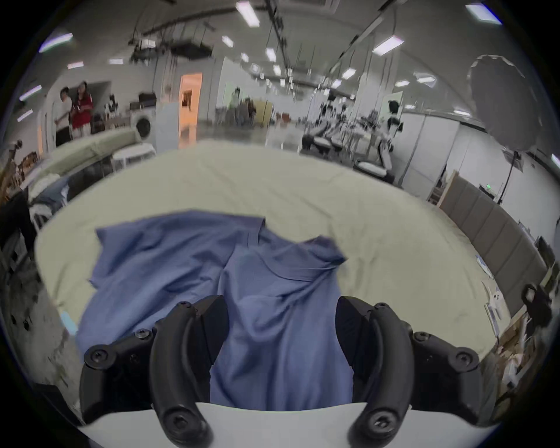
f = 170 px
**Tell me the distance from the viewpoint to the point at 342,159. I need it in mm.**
Approximately 3791 mm.

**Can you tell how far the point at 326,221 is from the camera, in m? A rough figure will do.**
About 0.39 m from the camera.

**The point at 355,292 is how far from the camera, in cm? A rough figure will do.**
Approximately 23 cm.

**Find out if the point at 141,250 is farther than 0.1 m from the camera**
yes

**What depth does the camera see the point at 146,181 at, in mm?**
Approximately 399 mm.

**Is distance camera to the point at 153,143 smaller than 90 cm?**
no

